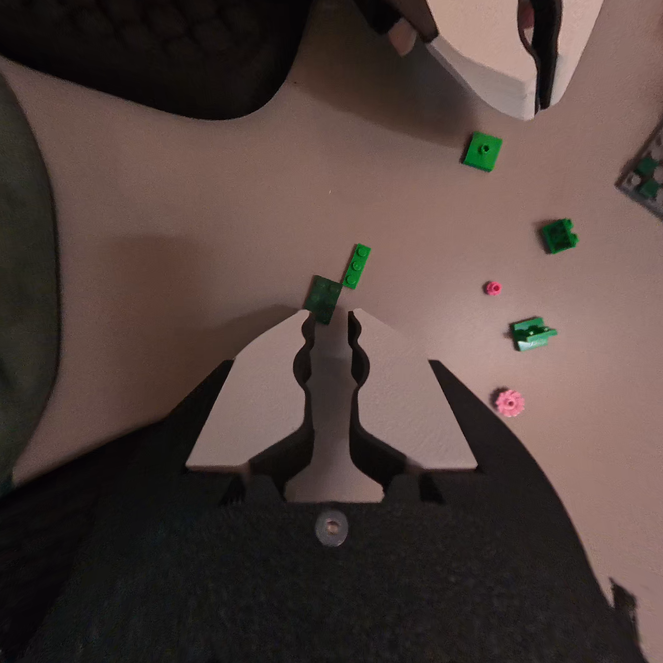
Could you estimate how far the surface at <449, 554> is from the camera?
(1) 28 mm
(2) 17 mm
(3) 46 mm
3
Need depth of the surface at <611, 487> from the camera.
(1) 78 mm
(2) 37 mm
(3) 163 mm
3
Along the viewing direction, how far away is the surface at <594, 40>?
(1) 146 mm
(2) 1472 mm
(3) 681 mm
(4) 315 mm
1
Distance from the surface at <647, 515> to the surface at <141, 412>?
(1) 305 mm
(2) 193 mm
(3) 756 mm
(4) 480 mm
1
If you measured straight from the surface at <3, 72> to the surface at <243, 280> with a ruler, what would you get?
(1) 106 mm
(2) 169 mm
2
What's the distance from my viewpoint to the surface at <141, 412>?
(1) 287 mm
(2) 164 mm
2
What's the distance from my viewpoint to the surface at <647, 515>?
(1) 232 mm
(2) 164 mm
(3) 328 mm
2
